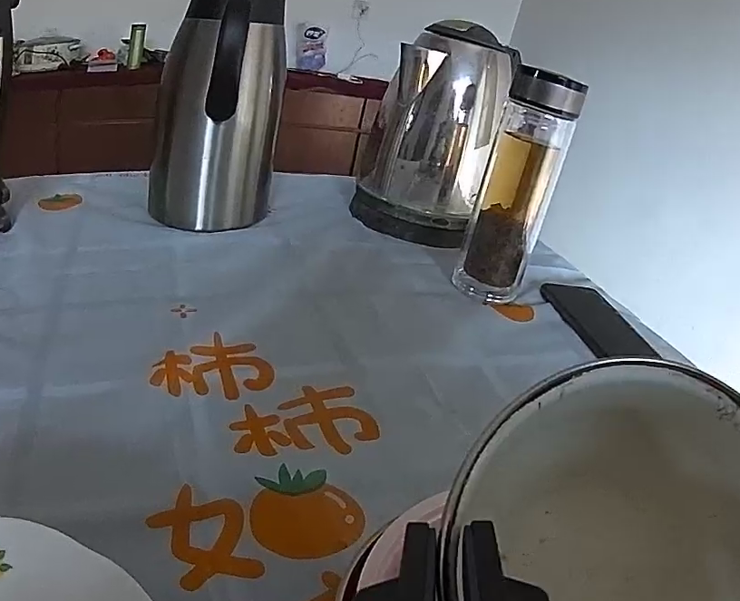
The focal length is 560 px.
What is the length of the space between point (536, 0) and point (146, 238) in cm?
259.1

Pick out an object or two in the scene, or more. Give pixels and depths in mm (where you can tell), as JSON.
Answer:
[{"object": "electric kettle", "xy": [445, 131], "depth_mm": 581}, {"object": "glass tea bottle", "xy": [517, 195]}, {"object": "steel carafe", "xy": [219, 104], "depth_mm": 451}, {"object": "pink bowl", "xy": [377, 572]}, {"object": "cream enamel bowl", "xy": [635, 531], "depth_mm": 135}, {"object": "table", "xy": [11, 350], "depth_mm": 323}]

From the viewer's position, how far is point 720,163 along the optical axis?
149.1 centimetres

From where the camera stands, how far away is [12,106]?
1.702m

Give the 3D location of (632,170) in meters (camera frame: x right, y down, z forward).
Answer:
(0.946, -0.513, 1.872)

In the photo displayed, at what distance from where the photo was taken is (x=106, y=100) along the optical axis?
1.839 meters

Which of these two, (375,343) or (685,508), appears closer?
(685,508)

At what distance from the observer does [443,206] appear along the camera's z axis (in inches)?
23.82

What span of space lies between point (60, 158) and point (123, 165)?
0.872 ft

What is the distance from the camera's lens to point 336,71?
8.089ft

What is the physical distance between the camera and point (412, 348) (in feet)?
1.343

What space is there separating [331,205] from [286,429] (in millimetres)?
406

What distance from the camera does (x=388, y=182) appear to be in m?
0.610

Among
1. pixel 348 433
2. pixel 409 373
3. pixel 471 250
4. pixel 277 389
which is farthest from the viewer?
pixel 471 250

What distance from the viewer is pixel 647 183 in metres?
1.802

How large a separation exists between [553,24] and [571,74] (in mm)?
327

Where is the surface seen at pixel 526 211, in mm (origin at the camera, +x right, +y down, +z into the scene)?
(136, -82, 480)

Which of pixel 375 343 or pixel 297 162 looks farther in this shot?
pixel 297 162
